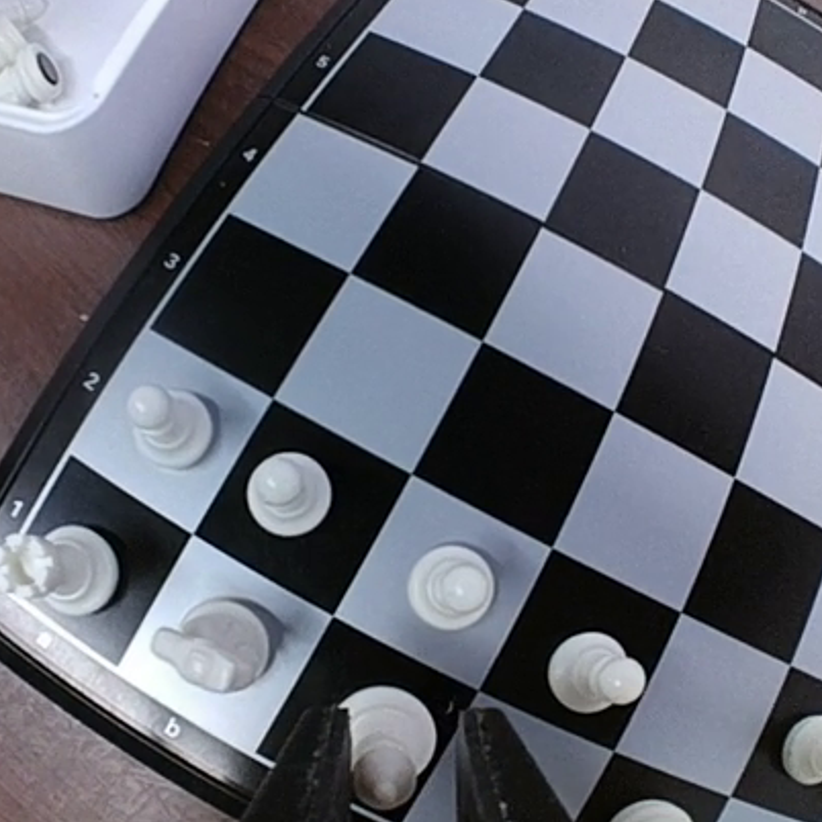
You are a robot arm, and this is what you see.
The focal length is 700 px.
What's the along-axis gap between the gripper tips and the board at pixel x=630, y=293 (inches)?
The board at pixel x=630, y=293: 3.2 in.
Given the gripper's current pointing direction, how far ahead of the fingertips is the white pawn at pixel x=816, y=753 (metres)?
Close to 0.009 m.
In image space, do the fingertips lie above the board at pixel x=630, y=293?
No.
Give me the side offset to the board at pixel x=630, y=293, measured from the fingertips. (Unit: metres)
Maybe 0.051 m to the right.
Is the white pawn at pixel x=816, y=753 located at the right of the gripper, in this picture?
yes
